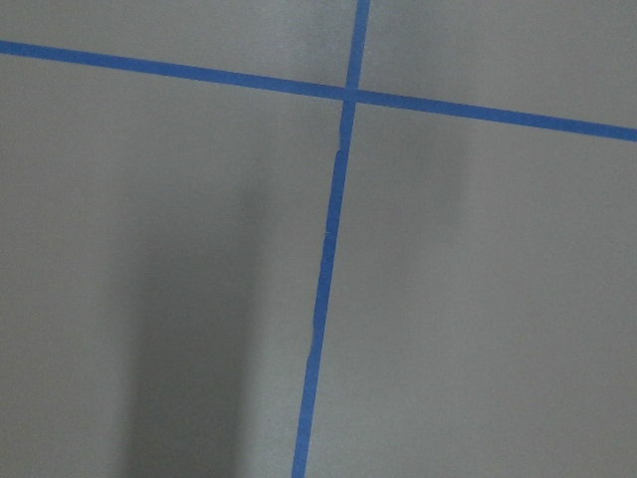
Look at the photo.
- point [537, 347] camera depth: 14.0 inches
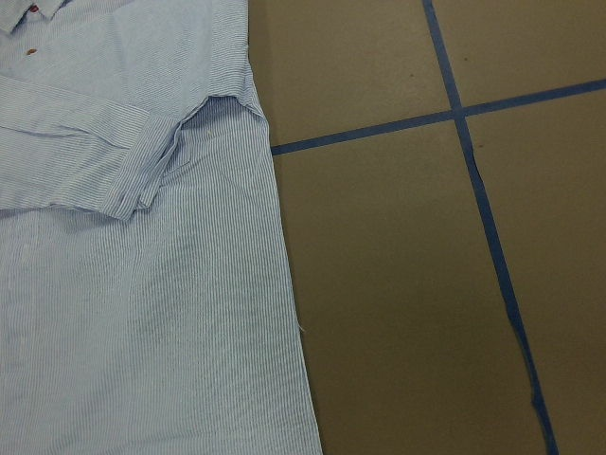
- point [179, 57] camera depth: 19.3 inches
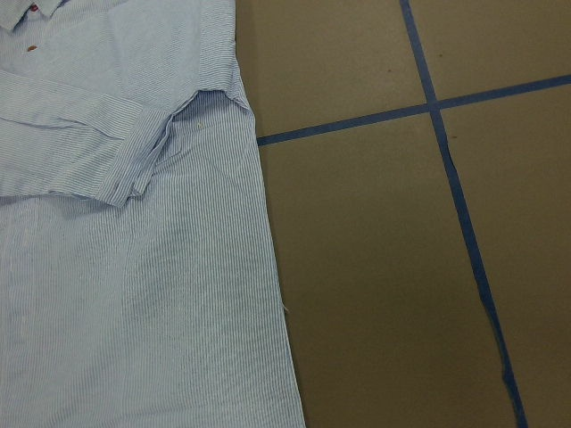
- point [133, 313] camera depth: 15.5 inches
